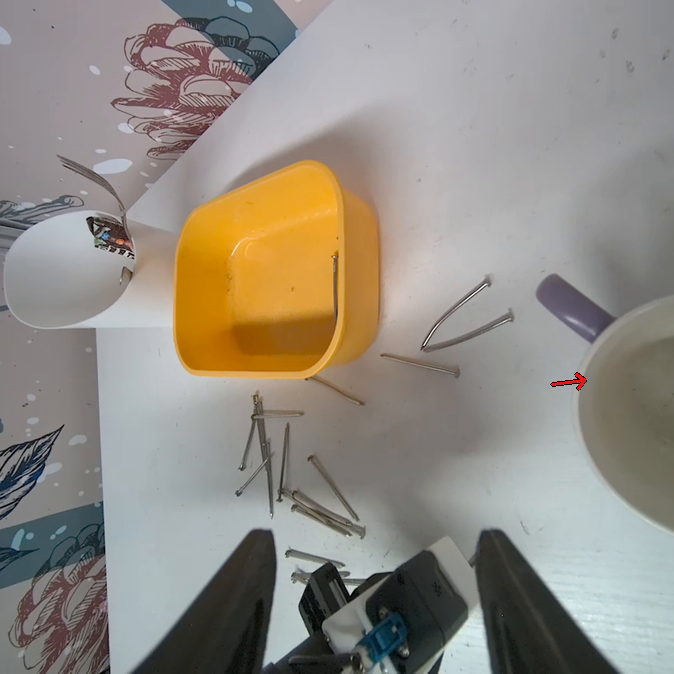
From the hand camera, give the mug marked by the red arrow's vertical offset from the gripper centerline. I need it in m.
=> 0.004 meters up
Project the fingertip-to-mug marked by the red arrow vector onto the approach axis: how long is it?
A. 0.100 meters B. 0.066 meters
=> B. 0.066 meters
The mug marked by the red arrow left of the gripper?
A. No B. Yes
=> A. No
